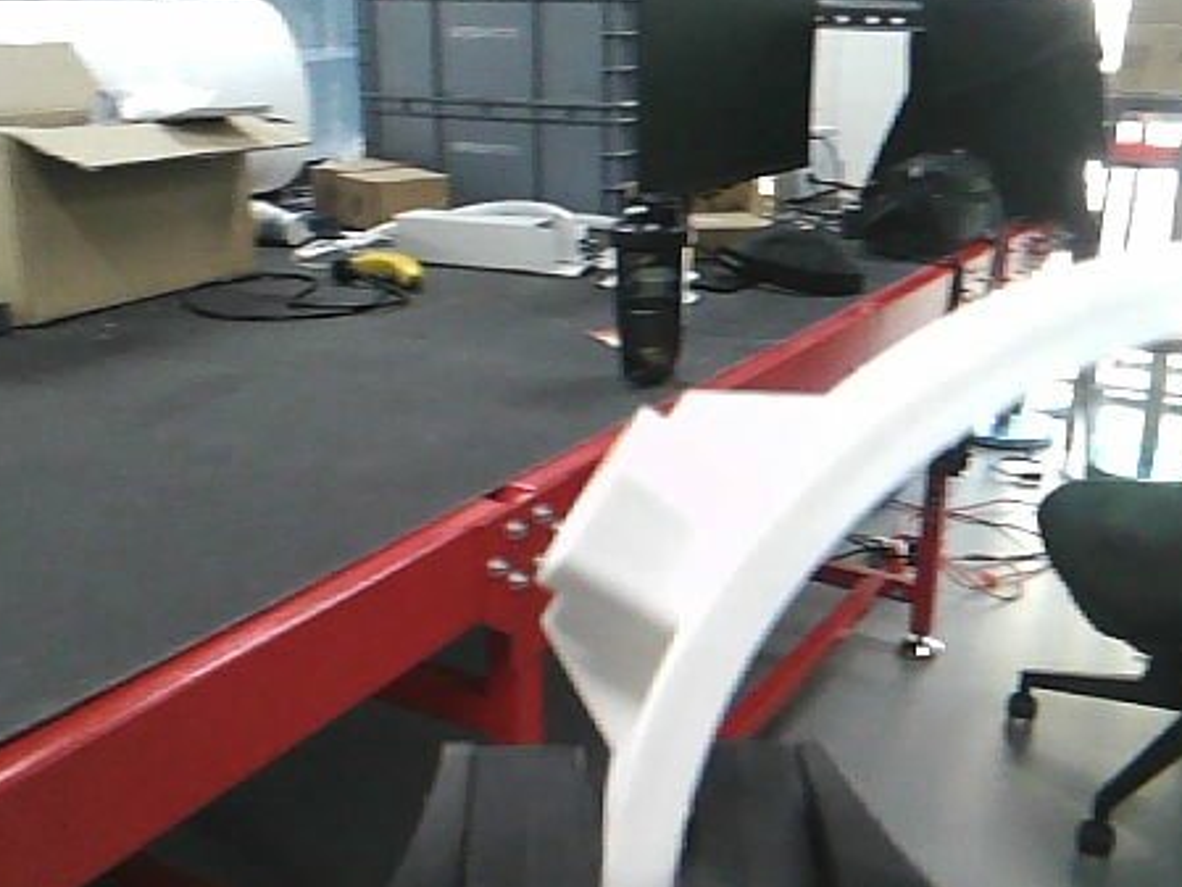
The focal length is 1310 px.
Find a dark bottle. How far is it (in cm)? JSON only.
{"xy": [648, 293], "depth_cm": 140.3}
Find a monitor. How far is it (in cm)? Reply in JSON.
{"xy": [727, 69], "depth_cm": 185.9}
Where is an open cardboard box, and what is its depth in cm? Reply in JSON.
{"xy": [51, 201], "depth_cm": 162.0}
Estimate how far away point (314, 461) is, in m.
1.212
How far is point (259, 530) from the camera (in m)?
1.064
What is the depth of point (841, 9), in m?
2.469
